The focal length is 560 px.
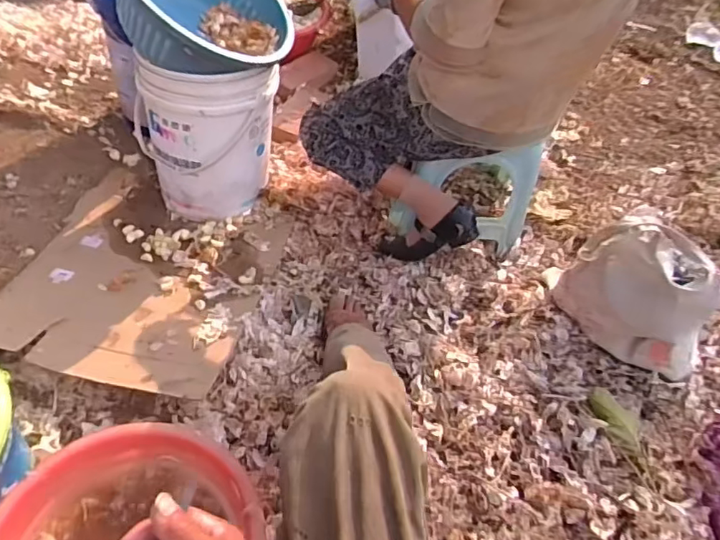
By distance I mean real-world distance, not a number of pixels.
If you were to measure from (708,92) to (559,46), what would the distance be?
1.486 meters

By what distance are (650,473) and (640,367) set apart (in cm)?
22.7

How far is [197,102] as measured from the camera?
43.53 inches

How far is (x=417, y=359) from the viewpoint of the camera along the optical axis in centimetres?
106.5

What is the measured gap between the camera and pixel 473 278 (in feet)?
4.215

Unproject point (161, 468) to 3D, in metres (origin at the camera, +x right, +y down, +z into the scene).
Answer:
(-0.314, 0.314, 0.866)

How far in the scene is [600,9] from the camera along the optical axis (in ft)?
3.051

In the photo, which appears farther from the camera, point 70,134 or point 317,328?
point 70,134

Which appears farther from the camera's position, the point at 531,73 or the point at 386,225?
the point at 386,225

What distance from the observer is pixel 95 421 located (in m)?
0.969

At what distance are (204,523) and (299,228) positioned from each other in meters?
0.963

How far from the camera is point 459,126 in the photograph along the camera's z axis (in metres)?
1.092

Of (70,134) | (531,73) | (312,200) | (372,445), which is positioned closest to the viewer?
(372,445)

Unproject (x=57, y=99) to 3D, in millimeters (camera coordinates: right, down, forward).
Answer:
(-923, -521, 1652)

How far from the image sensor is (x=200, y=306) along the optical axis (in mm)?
1131

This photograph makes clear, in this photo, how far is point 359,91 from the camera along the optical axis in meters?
1.225

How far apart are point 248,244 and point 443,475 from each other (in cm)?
65.1

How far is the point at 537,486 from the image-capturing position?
88.7cm

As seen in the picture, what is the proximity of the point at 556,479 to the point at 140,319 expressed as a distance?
801 mm

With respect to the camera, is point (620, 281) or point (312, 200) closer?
point (620, 281)

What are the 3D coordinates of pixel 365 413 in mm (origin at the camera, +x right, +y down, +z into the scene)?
(4, 139, 543)

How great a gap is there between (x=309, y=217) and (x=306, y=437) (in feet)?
2.910

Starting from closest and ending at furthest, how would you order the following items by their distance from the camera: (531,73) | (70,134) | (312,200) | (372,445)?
(372,445) < (531,73) < (312,200) < (70,134)
